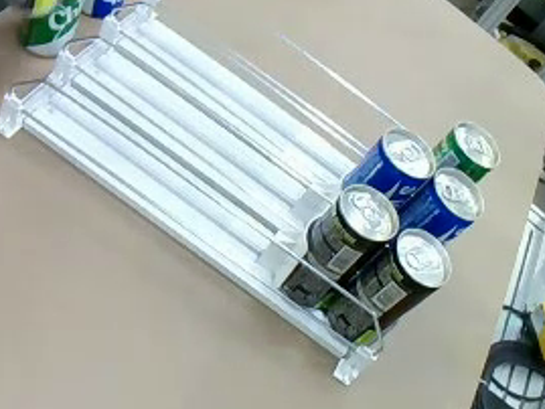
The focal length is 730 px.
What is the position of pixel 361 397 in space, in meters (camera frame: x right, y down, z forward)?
(0.078, 0.165, 0.613)

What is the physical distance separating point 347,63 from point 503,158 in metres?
0.240

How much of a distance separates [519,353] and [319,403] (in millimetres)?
462

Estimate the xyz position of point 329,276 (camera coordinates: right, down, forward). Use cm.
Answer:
(4.5, 5.6, 57.6)

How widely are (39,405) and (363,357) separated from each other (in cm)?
26.8

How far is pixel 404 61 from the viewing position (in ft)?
3.090

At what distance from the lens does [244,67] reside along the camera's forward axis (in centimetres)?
78.6

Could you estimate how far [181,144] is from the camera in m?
0.674

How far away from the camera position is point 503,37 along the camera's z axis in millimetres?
2585

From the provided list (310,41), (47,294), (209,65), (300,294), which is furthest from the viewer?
(310,41)

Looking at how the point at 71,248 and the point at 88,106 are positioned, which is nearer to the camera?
the point at 71,248

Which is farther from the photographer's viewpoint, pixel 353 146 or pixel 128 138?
pixel 353 146

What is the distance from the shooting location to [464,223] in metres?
0.585

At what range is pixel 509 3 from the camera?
223.0 cm

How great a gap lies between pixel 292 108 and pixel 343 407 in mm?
332

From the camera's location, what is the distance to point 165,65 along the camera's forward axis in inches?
28.65

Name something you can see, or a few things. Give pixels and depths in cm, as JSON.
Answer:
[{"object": "rack", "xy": [187, 116], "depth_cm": 69.9}]

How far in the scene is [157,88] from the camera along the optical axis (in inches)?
27.69
